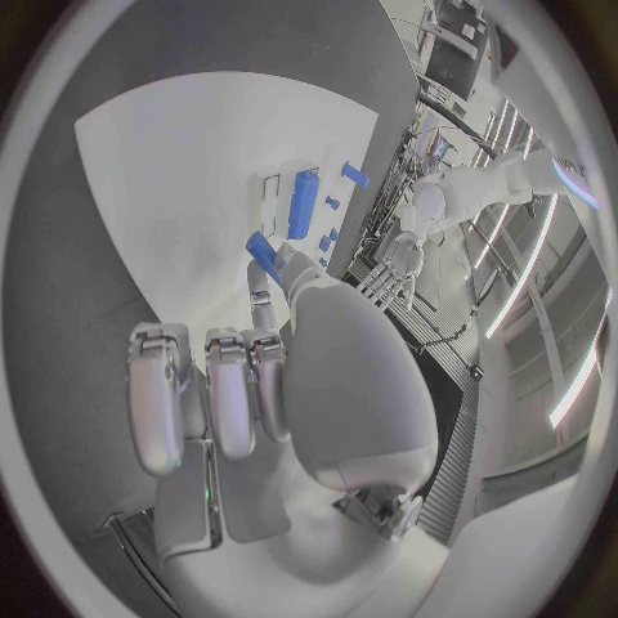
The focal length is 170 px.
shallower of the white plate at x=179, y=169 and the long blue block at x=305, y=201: The white plate.
